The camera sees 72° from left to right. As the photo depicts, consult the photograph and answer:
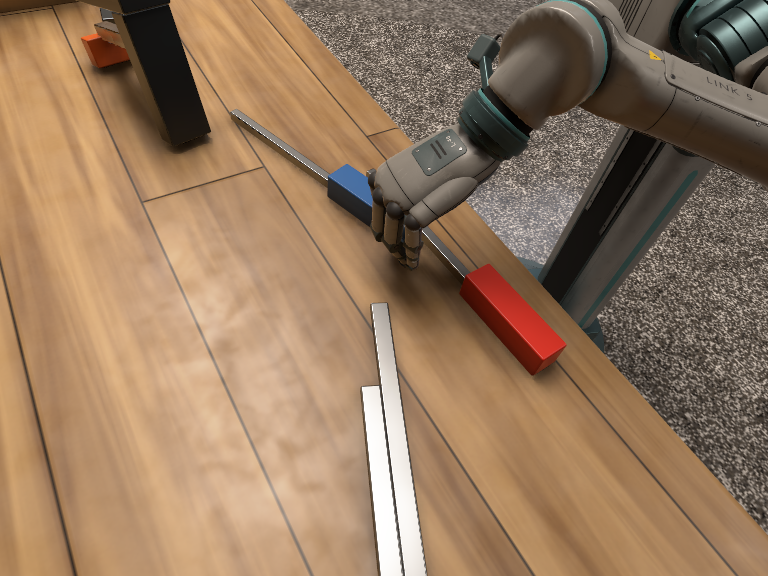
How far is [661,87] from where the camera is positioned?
0.387m

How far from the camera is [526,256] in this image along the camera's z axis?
1.798 m

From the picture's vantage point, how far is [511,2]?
9.558 feet

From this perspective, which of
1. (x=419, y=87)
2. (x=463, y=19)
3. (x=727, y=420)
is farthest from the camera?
(x=463, y=19)

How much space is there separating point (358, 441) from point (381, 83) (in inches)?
84.60

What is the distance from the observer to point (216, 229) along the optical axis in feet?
1.825

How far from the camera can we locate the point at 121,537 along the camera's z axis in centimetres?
37.7

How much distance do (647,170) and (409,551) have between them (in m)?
0.929

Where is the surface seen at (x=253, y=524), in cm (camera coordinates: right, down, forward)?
(-9.7, 17.6, 39.1)

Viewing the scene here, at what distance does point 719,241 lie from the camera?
6.363 feet

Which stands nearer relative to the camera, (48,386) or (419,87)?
(48,386)

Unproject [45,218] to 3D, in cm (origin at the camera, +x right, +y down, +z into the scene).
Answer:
(-34.8, -7.2, 54.2)

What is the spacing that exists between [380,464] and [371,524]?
4.4cm

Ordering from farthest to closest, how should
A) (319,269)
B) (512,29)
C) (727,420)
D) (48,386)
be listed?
(727,420), (319,269), (48,386), (512,29)

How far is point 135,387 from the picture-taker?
1.458 ft

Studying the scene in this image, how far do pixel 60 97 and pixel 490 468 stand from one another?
0.665 meters

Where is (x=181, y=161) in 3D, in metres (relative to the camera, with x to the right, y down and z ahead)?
(-0.235, -0.147, 0.612)

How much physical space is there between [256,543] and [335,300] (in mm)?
224

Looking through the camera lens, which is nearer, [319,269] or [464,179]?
[464,179]

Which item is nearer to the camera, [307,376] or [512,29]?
[512,29]

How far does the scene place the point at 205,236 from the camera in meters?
0.549

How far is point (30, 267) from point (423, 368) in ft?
1.271

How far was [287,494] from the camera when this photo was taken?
406mm
